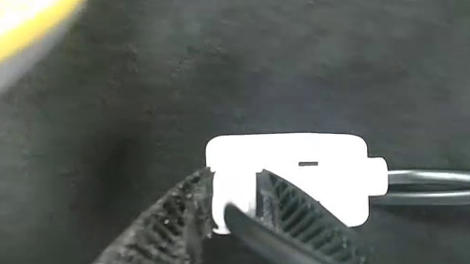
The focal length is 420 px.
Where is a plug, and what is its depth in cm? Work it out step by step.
Location: (298, 176)
Edge pixels: (213, 185), (387, 176)
Apparent span = √((387 − 213)² + (185 − 176)²) = 174 px
Actual span ≈ 5.4 cm
Depth = focal length × actual span ÷ apparent span = 420 × 5.4 ÷ 174 = 13.0 cm
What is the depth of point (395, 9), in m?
0.143
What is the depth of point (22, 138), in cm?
14.9
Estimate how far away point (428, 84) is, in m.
0.144
